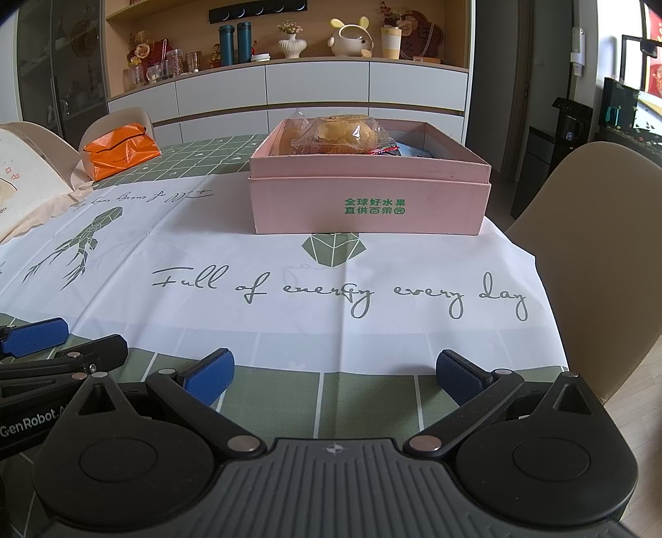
Looking through the camera, point (220, 226) is about 268 mm away.
From the lens, point (304, 142) is about 251 mm away.
The estimated depth of point (308, 112) from the camera is 1128 mm.
The camera sees point (529, 102) at a depth of 2068 mm.
By my estimate, point (308, 365) is 155 mm from the camera.
The nearer to the camera, of point (161, 80) and point (193, 210), is point (193, 210).
